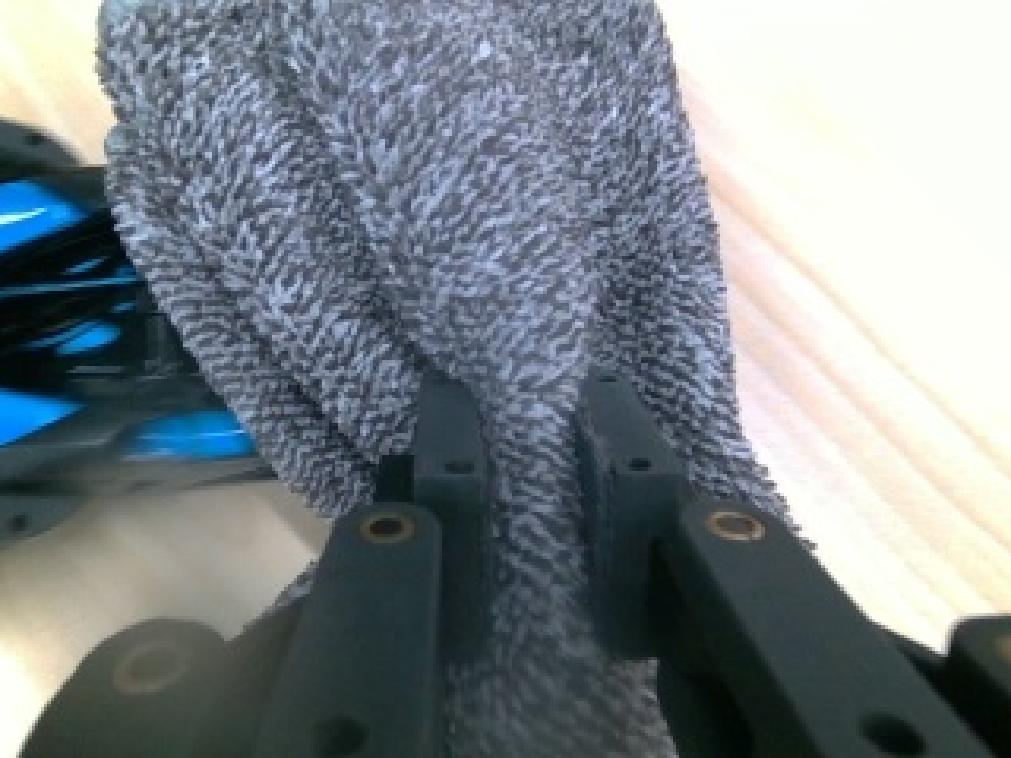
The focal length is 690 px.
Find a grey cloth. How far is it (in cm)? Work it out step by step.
Pixel: (409, 197)
Edges: (240, 413), (722, 297)
Size in pixels = √((722 - 240)² + (413 - 297)²) = 496 px
Real size ≈ 7.1 cm
Depth = focal length × real size / size in pixels = 690 × 7.1 / 496 = 9.9 cm
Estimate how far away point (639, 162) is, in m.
0.107
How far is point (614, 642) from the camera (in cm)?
8.0
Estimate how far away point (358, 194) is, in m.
0.092
